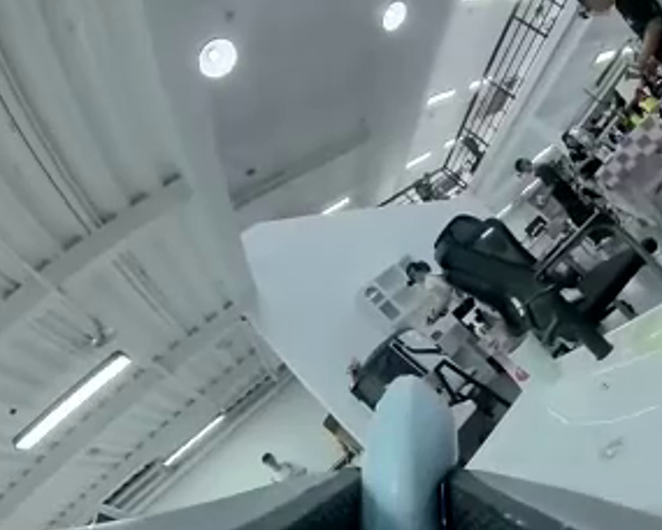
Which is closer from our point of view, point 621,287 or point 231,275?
point 621,287

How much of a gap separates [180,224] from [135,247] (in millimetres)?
363

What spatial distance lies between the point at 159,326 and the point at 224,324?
0.791 m

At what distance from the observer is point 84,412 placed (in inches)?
129.70

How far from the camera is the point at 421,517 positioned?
7.9cm

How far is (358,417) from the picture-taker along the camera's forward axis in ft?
10.484

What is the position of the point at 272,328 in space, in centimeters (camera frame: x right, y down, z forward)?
(-61.6, 65.8, 367.0)

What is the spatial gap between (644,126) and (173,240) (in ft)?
10.810

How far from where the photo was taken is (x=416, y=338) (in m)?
3.052

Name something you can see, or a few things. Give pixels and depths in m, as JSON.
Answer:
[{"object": "bar", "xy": [407, 512], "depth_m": 0.080}]

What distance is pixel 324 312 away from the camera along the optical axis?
3.974 metres

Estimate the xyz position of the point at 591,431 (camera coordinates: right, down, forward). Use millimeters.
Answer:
(403, 260, 416)

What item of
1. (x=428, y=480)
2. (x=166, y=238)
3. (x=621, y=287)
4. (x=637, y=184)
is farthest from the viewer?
(x=166, y=238)

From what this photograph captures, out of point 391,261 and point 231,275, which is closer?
point 231,275

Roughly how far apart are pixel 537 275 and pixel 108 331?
2.653m

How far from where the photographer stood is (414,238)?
505.4 cm

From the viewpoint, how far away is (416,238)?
16.617 ft

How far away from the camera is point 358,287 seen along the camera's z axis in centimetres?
433.9
